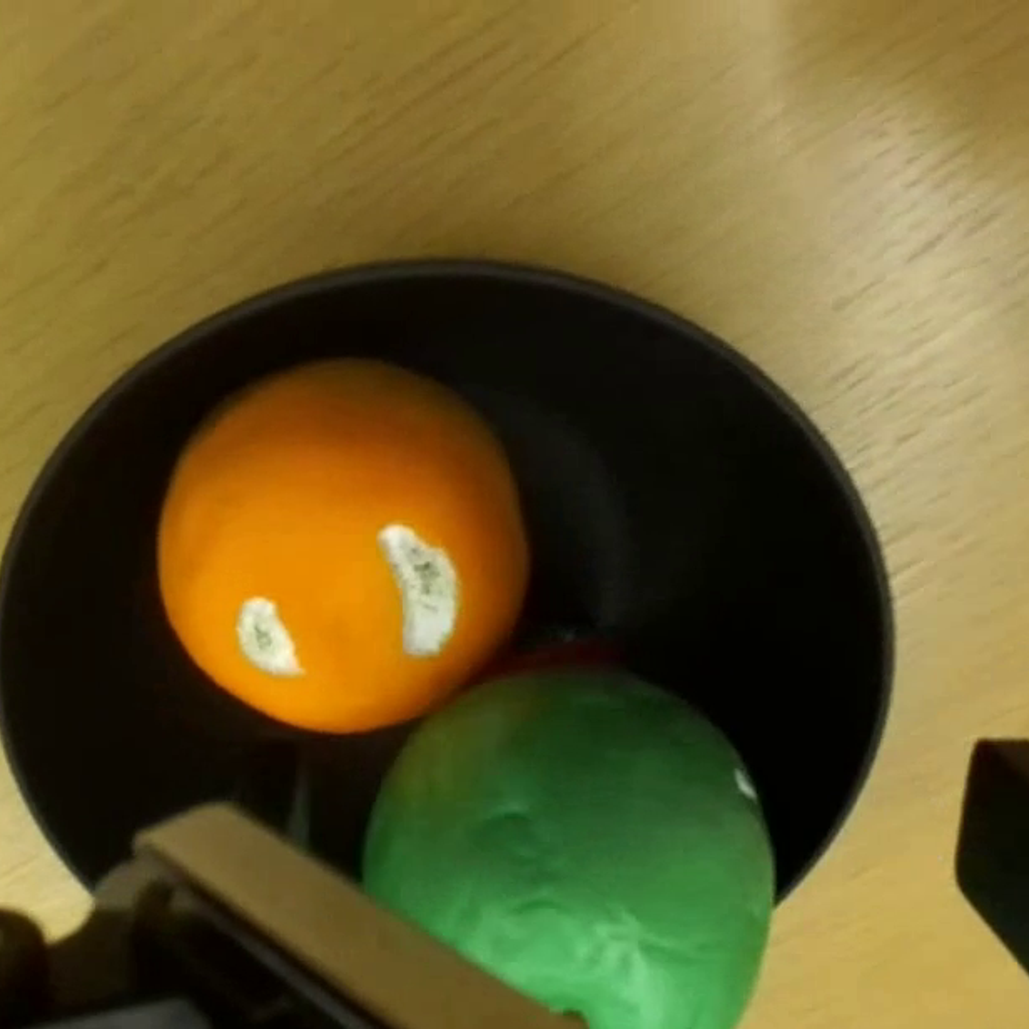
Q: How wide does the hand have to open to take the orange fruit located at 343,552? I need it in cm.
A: 7.0 cm
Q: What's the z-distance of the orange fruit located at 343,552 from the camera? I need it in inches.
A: 8.4 in
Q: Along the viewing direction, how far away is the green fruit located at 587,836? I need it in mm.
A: 202 mm
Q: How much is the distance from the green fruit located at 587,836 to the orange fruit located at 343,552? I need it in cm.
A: 6.3 cm
